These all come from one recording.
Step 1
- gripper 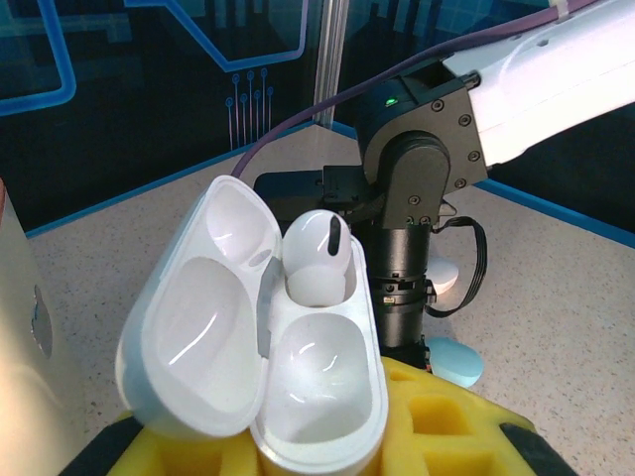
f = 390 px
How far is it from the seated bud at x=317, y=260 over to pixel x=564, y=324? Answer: 49.8 cm
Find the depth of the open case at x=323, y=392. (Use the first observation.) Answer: 6.1 cm
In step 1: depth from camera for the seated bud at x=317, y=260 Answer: 7.8 cm
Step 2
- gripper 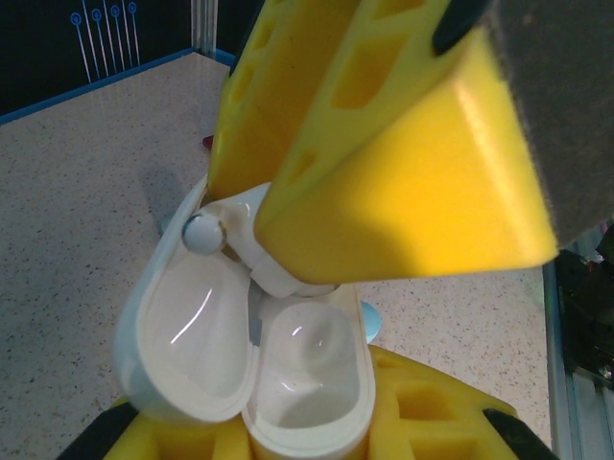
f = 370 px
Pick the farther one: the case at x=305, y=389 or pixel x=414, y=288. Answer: pixel x=414, y=288
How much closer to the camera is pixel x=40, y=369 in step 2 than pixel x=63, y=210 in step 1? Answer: 27.1 cm
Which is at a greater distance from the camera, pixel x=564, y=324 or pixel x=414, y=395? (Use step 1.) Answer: pixel x=564, y=324
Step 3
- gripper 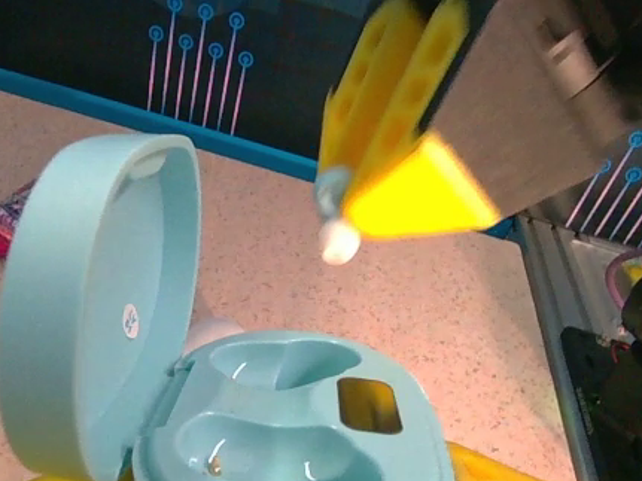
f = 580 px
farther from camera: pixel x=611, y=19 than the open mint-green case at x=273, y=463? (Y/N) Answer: Y
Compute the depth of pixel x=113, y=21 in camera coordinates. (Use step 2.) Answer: 60.3 cm
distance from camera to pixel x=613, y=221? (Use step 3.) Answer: 71.0 cm
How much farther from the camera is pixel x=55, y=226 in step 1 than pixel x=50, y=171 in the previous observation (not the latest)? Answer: 8.6 cm
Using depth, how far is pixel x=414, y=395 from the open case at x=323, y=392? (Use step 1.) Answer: 1.6 cm
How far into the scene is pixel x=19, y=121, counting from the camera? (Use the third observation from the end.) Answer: 46.4 cm
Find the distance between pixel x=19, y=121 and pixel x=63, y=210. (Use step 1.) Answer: 13.7 cm
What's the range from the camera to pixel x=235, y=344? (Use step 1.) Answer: 6.2 cm
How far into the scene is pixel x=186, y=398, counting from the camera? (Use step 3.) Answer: 7.4 cm
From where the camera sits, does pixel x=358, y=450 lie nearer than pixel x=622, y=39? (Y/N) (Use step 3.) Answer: Y
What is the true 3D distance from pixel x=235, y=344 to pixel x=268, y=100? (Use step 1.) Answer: 80.0 cm
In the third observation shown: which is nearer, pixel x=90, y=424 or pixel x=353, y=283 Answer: pixel x=90, y=424
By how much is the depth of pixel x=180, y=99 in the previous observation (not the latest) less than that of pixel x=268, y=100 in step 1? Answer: 18.7 cm
